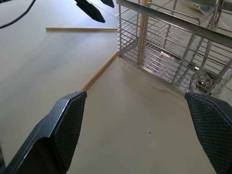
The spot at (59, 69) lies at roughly 33 centimeters from the camera.
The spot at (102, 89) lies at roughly 29 centimeters from the camera.
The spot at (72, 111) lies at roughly 8 centimeters from the camera.
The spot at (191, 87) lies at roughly 26 centimeters from the camera.
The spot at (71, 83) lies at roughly 30 centimeters from the camera.
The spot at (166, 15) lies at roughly 18 centimeters from the camera.
